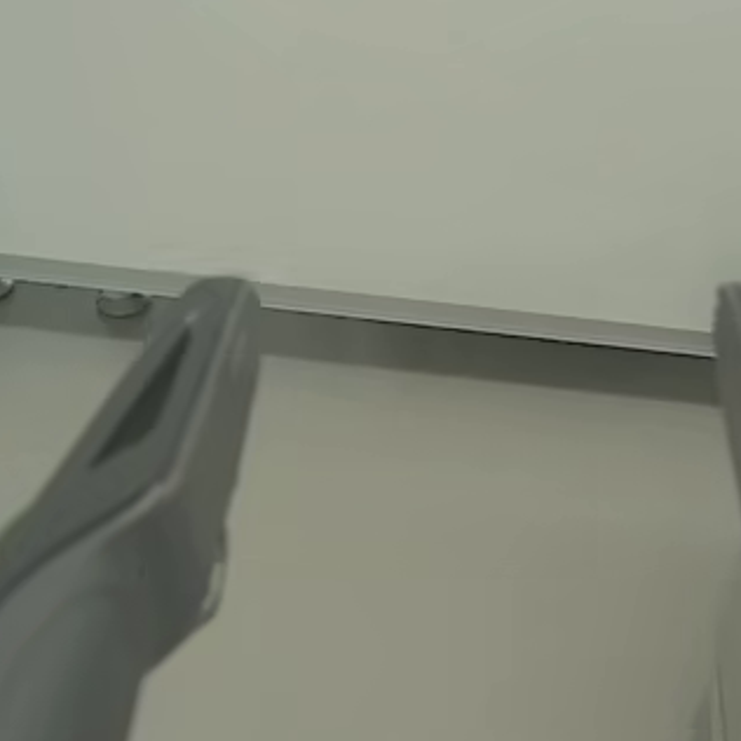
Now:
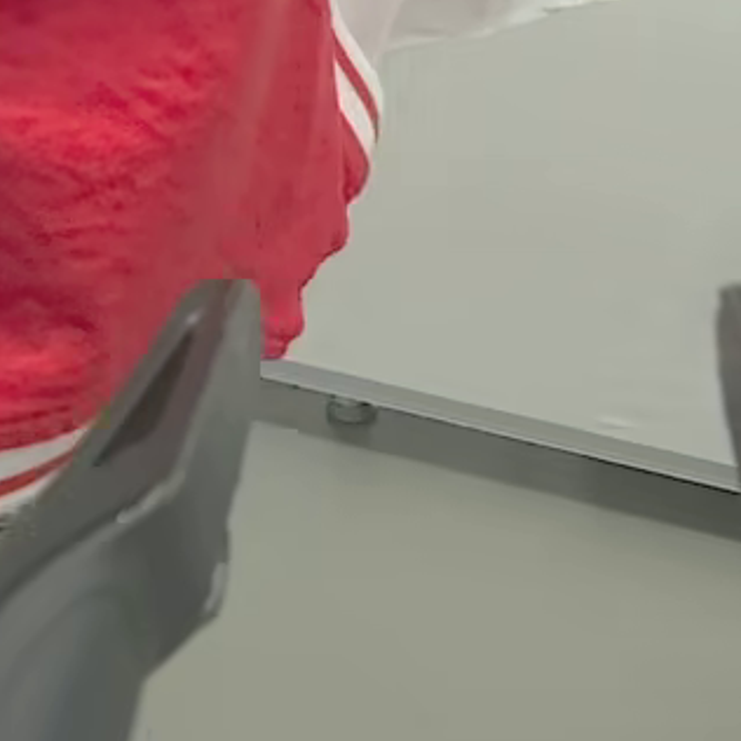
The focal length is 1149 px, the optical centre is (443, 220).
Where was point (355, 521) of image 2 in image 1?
hidden
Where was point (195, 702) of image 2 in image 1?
out of view
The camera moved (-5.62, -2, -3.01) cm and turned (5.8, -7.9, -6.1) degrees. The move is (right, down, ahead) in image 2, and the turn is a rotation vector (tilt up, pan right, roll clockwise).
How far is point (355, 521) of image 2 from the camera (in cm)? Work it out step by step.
Match in image 1: hidden, so can't triangulate
Depth ≈ 80.5 cm
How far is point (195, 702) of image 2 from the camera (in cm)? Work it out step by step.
Match in image 1: out of view, so can't triangulate
Depth ≈ 66.8 cm
